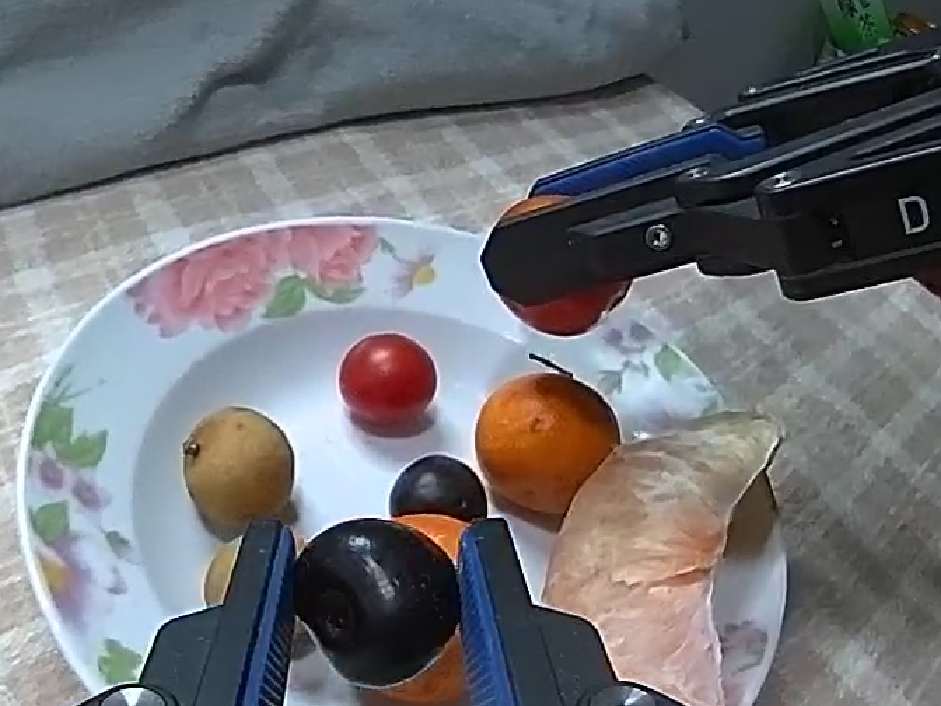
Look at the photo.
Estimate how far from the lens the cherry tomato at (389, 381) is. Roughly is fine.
Approx. 22 centimetres.
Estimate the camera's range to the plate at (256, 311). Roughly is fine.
Approx. 23 centimetres.
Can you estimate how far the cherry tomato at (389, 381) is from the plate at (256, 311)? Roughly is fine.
Approx. 4 centimetres.
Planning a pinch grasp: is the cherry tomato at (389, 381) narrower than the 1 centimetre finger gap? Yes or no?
No.
